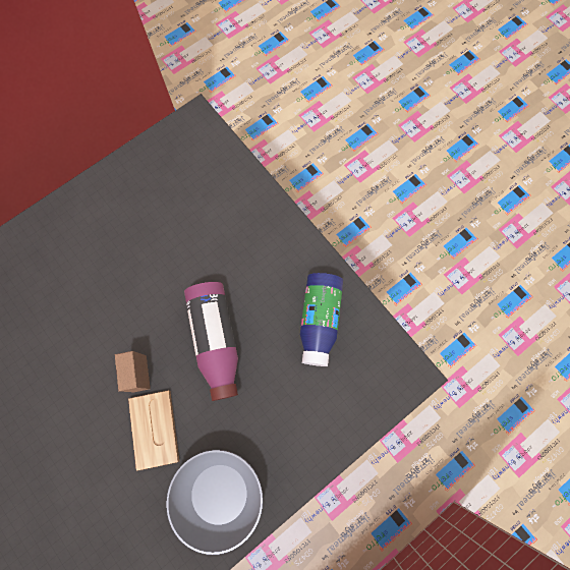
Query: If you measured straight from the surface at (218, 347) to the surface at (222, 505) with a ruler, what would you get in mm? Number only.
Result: 174
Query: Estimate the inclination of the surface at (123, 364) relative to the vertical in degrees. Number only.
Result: 90
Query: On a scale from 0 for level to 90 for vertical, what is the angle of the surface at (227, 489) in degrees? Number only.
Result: 0
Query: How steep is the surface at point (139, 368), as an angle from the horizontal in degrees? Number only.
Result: 90
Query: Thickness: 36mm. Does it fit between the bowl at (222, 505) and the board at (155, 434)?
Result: No.
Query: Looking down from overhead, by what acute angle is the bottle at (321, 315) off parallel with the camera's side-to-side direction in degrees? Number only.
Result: 82
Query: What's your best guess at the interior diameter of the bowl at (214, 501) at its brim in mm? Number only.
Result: 96
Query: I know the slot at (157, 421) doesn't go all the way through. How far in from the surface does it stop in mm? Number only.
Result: 4
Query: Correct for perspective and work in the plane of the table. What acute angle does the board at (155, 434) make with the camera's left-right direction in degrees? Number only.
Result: 79
